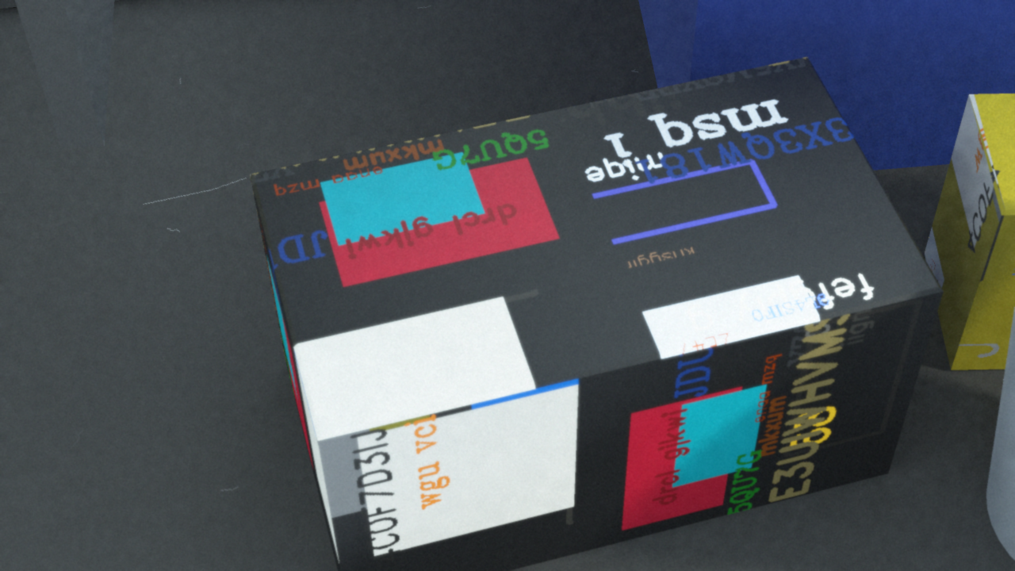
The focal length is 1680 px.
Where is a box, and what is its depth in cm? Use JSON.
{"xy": [593, 321], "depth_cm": 32.7}
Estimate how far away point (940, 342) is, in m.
0.41
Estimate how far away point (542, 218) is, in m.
0.34
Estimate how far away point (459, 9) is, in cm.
48.6
